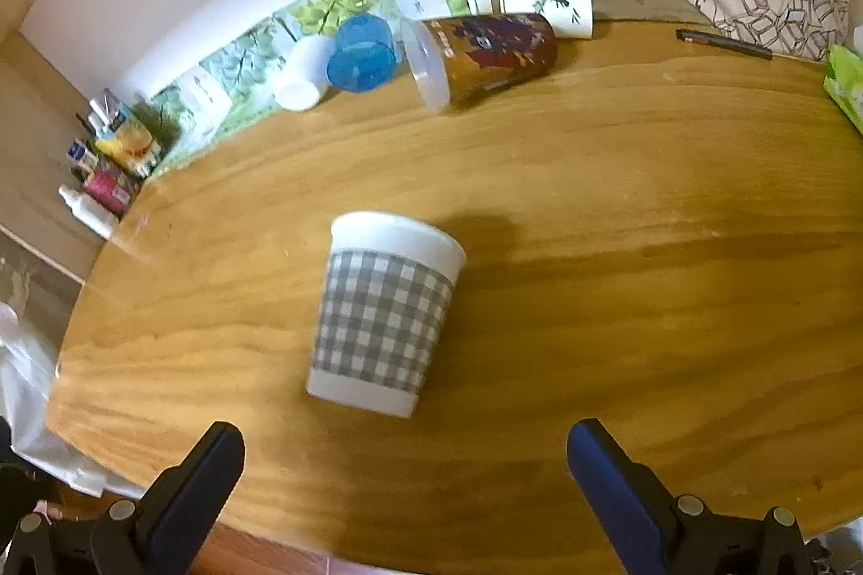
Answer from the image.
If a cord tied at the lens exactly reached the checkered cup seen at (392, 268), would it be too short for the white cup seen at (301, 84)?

Yes.

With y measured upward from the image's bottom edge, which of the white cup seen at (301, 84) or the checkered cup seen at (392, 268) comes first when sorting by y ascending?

The checkered cup.

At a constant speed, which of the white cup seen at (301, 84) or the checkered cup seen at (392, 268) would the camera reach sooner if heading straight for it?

The checkered cup.

